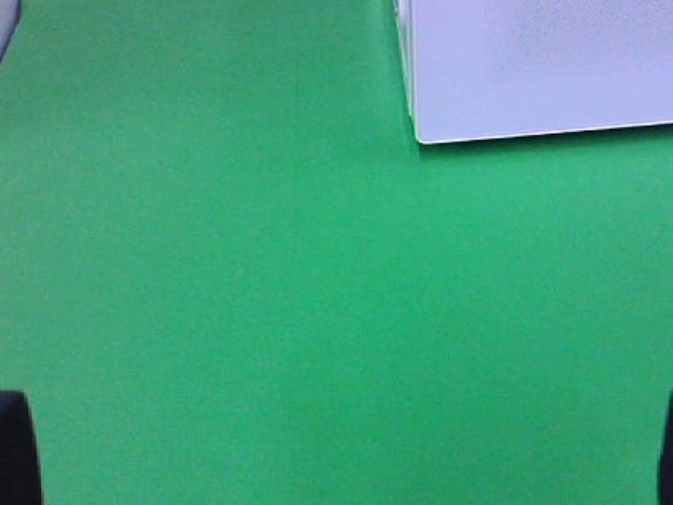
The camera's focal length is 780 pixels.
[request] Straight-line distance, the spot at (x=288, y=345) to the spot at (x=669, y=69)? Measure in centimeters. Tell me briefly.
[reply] Looks like 30.8 cm.
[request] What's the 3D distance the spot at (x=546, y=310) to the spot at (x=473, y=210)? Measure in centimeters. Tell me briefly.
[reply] ~9.3 cm
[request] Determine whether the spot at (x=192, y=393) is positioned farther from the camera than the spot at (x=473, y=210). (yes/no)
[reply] No
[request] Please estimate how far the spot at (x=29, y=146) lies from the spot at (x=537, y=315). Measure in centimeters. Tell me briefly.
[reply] Roughly 41.2 cm in a straight line.
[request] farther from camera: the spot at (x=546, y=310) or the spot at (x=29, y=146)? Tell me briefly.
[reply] Looks like the spot at (x=29, y=146).
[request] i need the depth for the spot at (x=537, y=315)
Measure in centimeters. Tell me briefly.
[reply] Around 45.4 cm.
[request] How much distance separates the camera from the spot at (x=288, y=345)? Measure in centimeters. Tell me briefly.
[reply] Somewhere near 45.9 cm.
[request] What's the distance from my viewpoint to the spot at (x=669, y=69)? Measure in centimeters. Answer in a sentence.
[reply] That's 51.3 cm.
